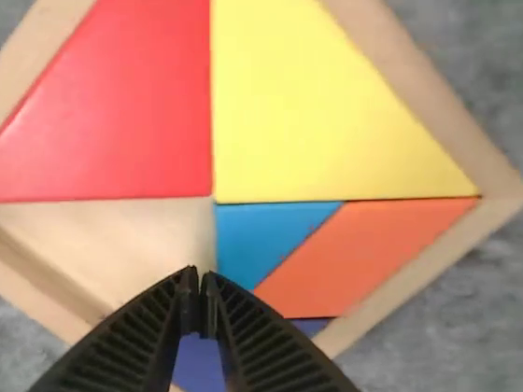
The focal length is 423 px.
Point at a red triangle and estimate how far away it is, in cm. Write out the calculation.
Position in the image: (112, 112)
Opposite edges: (78, 28), (81, 199)
Apparent size = √((81 − 78)² + (199 − 28)²) = 171 px
Physical size ≈ 4.2 cm
Depth = focal length × physical size ÷ apparent size = 423 × 4.2 ÷ 171 = 10.4 cm
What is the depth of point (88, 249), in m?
0.124
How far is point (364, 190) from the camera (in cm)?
11.2
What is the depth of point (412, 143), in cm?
10.8
